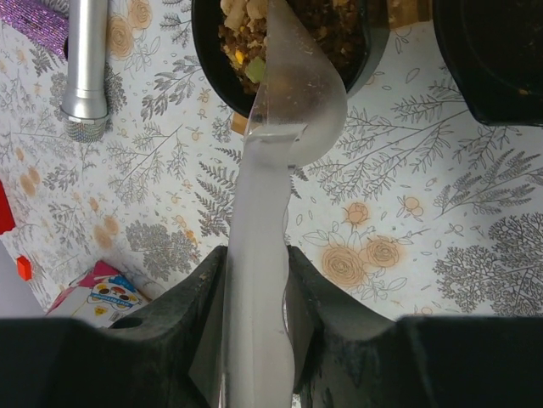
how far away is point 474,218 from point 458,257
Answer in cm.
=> Approximately 3.4 centimeters.
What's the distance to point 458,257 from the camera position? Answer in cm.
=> Approximately 27.9 centimeters.
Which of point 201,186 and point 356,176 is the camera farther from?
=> Point 201,186.
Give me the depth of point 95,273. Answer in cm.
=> Approximately 51.8 centimeters.
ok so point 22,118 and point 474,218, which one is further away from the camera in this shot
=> Point 22,118.
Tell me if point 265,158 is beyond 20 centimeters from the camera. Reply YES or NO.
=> NO.
